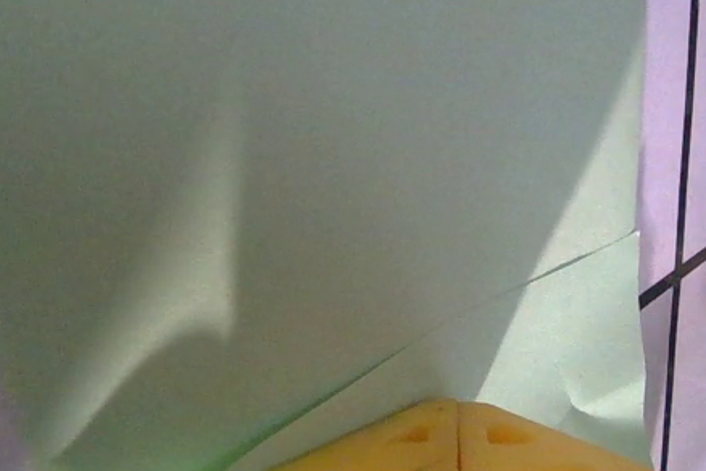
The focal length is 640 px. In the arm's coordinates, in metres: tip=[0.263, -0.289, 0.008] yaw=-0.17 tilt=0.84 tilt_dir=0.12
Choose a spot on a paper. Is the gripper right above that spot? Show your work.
Paper: at (282, 54)
Going straight down, the gripper lands at: (438, 428)
Offset right in the picture ≈ -0.023 m
Offset up in the picture ≈ 0.055 m
Picture right, in the arm's axes = (cos(yaw), sin(yaw)) = (cos(-0.17), sin(-0.17)) = (0.986, -0.169)
Picture up, in the arm's axes = (-sin(yaw), cos(yaw)) = (0.169, 0.986)
Move = offset right × picture right + offset up × picture up = -0.023 × (0.986, -0.169) + 0.055 × (0.169, 0.986) = (-0.013, 0.058) m
Target = tip + move = (0.263, -0.289) + (-0.013, 0.058) = (0.250, -0.231) m
Distance to move = √((-0.013)² + 0.058²) = 0.059 m
Lined up (within 0.02 m)? 0.059 ≥ 0.02, so no
